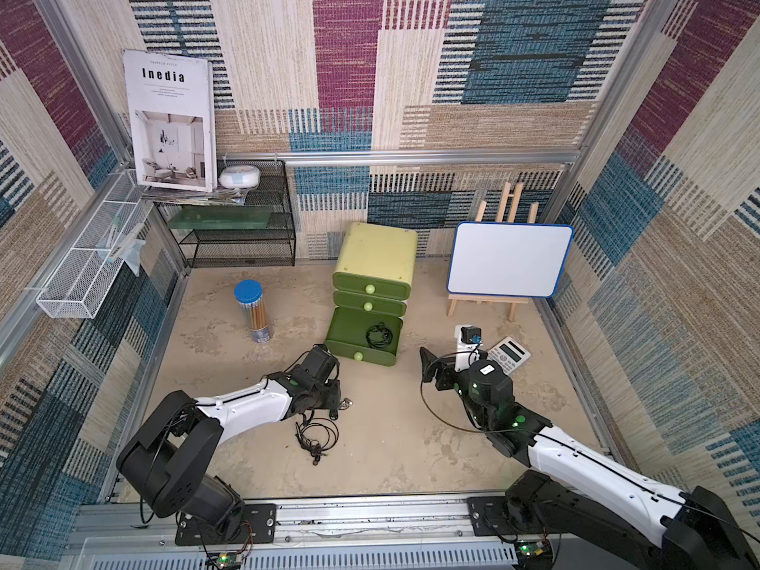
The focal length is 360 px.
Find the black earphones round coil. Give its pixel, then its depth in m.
(378, 335), 1.033 m
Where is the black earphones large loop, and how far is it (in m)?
(368, 332), 1.035 m
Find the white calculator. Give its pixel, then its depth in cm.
(510, 356), 98.1 cm
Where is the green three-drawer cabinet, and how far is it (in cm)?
(372, 277), 88.8 cm
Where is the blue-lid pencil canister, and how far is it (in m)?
(248, 293), 0.887 m
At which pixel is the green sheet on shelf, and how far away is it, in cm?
(184, 219), 102.2 cm
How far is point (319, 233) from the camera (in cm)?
118.8
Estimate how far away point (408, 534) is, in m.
0.743
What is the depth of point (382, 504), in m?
0.784
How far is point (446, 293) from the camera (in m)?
1.039
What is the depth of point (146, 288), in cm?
105.1
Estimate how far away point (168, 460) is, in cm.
45.7
